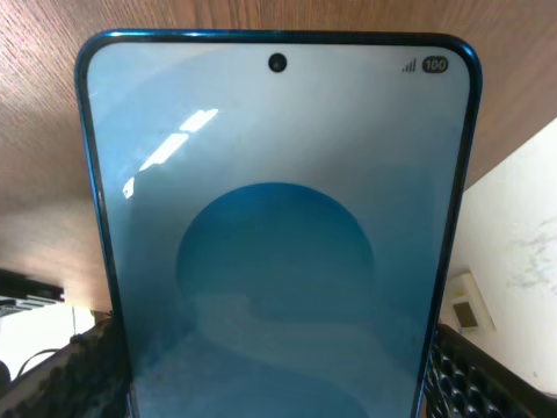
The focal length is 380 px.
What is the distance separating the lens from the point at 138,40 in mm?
70

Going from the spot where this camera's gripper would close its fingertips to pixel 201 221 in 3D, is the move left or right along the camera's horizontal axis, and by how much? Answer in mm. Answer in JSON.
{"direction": "left", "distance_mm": 17}

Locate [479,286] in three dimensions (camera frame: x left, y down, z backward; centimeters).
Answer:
(-41.1, 15.8, -75.9)

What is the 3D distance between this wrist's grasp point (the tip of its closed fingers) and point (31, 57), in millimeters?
202

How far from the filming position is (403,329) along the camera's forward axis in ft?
0.290

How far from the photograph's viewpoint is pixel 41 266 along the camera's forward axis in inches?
19.33

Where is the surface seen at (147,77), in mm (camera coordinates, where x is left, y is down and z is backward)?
(25, -25, -72)

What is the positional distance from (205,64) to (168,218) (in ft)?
0.106

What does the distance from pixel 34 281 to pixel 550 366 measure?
0.818 meters

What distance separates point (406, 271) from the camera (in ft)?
0.274

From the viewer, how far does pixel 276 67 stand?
7.1 cm

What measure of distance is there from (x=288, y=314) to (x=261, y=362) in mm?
15

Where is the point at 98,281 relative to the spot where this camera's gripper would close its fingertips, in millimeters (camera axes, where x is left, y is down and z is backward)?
(299, 86, -530)

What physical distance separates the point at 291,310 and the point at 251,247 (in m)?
0.018

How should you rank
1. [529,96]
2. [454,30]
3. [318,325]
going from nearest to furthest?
[318,325] → [454,30] → [529,96]

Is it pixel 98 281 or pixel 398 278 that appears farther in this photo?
pixel 98 281

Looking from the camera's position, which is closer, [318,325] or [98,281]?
[318,325]

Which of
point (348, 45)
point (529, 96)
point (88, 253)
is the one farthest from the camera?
point (88, 253)

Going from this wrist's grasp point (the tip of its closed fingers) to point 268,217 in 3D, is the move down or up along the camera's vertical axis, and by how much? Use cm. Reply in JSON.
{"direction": "up", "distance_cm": 3.2}

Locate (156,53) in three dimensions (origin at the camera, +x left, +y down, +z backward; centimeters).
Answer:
(2.3, -2.9, -7.0)

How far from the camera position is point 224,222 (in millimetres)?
81

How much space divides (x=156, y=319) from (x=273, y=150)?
4.9 cm

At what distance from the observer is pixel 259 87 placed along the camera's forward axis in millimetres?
72

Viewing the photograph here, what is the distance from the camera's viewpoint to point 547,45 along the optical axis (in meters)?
0.319

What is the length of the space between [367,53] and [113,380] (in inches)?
3.46

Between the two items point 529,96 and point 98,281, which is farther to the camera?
point 98,281

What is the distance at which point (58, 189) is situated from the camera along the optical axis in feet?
1.077
